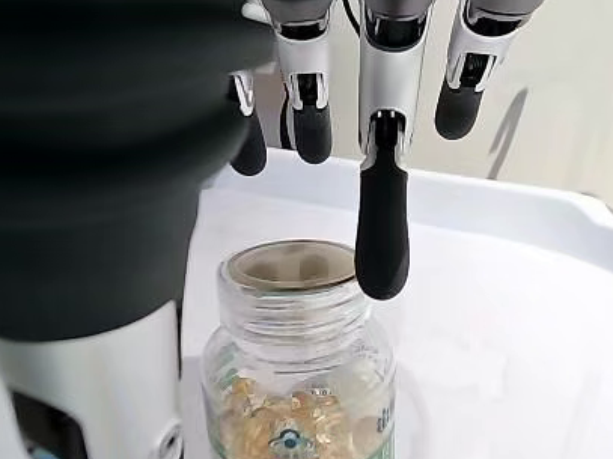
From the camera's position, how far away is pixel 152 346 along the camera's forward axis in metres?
0.053

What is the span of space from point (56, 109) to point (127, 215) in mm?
10

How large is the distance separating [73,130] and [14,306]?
0.061 ft

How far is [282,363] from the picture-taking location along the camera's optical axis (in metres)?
0.106

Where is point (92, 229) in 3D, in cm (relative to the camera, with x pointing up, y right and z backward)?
(0.0, -1.9, -4.4)

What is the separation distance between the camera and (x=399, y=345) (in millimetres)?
254

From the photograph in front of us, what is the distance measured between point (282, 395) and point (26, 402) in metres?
0.061

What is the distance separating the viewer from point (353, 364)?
10.7 cm

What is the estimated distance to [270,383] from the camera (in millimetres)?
106

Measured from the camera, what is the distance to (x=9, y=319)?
47mm

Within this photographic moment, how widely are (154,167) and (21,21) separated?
0.014 m

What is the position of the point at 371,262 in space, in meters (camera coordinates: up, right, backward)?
(-0.007, 0.014, -0.097)

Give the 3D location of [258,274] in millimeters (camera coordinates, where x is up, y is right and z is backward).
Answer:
(-11, -11, -110)

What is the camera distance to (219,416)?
110 mm

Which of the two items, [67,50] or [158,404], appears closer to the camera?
[67,50]

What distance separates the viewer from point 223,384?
10.9 centimetres

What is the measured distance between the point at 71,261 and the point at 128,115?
15mm

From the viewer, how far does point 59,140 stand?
41 mm
